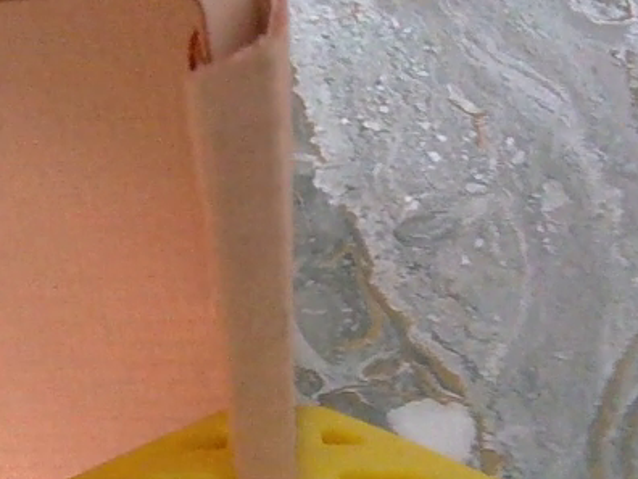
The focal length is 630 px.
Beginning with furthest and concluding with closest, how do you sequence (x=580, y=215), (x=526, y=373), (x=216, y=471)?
(x=580, y=215) > (x=526, y=373) > (x=216, y=471)

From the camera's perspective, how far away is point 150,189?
8.3cm

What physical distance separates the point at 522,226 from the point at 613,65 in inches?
2.75

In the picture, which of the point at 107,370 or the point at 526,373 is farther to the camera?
the point at 526,373

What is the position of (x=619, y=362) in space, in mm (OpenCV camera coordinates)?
(71, 29, 156)

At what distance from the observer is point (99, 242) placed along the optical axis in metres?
0.09

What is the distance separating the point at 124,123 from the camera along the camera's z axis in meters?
0.08

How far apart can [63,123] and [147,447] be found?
4.2cm

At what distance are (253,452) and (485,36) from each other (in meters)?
0.19

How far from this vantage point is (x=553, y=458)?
14.6 centimetres

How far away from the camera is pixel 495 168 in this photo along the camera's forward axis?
0.19m

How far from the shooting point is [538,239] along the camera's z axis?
175 millimetres

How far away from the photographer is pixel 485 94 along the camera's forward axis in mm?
203

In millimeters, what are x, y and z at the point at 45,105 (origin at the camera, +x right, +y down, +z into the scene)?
(-34, -17, 76)

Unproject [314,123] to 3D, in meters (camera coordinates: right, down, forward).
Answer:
(-0.002, -0.038, 0.203)

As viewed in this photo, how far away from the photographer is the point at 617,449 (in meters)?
0.15

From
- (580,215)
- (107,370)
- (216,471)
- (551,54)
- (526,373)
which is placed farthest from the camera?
(551,54)

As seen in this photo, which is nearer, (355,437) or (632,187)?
(355,437)

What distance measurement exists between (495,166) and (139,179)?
0.13 m

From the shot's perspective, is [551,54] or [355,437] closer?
[355,437]

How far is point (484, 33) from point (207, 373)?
16.8 centimetres

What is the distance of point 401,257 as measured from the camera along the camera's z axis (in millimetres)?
176
